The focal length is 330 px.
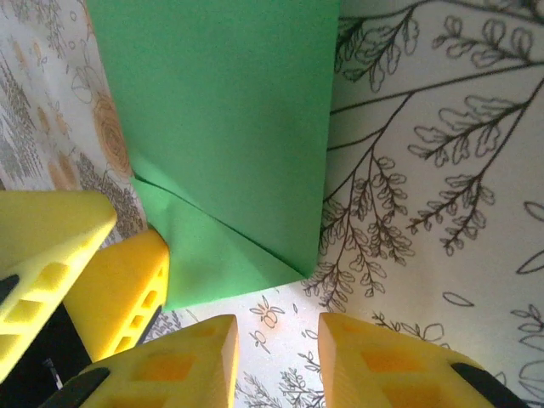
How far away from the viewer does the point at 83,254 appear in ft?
0.356

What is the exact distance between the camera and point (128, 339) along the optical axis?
0.151 meters

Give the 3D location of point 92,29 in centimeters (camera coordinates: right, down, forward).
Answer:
(-7.5, -7.2, 13.5)

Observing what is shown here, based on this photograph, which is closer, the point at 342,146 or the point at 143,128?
the point at 342,146

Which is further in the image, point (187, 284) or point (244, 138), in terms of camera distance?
point (187, 284)

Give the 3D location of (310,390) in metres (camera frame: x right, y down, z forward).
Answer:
(0.013, 0.066, 0.117)

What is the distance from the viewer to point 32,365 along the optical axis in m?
0.135

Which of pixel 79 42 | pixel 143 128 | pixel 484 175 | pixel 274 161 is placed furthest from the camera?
pixel 79 42

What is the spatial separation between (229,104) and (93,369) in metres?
0.068

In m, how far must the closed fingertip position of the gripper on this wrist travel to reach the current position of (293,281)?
0.014

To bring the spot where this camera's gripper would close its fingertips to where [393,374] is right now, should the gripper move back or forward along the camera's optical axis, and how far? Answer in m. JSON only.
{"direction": "back", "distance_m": 0.033}

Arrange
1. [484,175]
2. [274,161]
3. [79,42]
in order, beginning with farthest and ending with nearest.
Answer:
1. [79,42]
2. [274,161]
3. [484,175]

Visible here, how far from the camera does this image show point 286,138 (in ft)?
0.267

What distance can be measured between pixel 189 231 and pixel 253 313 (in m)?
0.041

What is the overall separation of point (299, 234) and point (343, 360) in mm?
35

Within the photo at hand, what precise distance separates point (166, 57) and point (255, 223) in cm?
5.7

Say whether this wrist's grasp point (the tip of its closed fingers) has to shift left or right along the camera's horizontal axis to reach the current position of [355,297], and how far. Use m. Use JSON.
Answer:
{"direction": "right", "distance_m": 0.020}

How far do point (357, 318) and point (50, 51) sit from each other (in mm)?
202

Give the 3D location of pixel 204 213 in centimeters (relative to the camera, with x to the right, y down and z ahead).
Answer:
(-2.5, 0.4, 11.8)

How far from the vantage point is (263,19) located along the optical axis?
72mm

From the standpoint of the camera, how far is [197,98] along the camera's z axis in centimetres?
9.7

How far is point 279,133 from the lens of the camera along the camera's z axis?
8.2 cm

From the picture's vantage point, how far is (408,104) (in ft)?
0.199

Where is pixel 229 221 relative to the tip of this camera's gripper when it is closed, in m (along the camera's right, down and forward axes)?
(-0.016, -0.030, 0.016)

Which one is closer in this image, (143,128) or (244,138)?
(244,138)

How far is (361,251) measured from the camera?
80mm

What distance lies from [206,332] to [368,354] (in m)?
0.037
